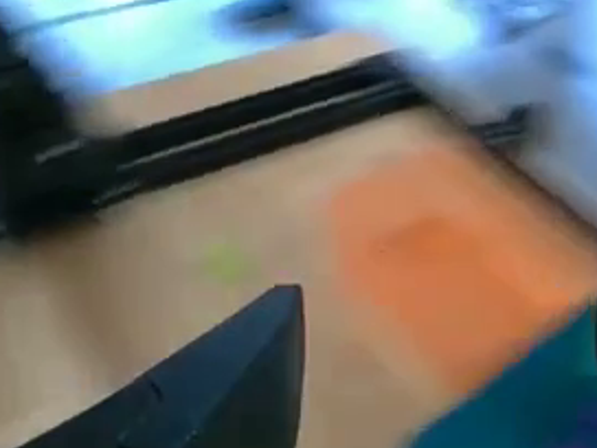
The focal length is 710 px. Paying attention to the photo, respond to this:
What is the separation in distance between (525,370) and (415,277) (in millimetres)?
142

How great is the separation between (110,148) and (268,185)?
0.14m

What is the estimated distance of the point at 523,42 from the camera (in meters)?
2.56

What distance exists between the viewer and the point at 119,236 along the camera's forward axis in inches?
24.08

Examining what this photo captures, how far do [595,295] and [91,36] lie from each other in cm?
257.8

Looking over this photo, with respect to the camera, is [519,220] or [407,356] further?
[519,220]

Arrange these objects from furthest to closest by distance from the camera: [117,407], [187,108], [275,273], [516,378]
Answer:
[187,108] → [275,273] → [516,378] → [117,407]

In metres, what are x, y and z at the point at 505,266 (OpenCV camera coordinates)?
(0.163, 0.034, 0.544)

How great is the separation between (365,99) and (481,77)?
5.915 feet

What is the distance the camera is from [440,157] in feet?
2.16

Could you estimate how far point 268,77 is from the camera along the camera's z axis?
776mm

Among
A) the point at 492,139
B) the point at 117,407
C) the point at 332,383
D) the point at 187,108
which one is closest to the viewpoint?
the point at 117,407

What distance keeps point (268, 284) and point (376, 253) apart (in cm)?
8.9

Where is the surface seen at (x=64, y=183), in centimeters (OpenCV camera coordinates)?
(-18.9, -3.4, 61.2)

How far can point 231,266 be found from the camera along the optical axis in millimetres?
574

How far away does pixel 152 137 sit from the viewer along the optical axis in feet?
2.27

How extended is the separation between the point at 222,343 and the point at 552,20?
113.49 inches

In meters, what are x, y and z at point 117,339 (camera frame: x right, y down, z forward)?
(-0.126, 0.081, 0.532)

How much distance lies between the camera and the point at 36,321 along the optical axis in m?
0.55

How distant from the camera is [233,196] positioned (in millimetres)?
639

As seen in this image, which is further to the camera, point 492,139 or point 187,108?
point 187,108

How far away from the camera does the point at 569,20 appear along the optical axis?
2.65 metres

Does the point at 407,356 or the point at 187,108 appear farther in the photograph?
the point at 187,108
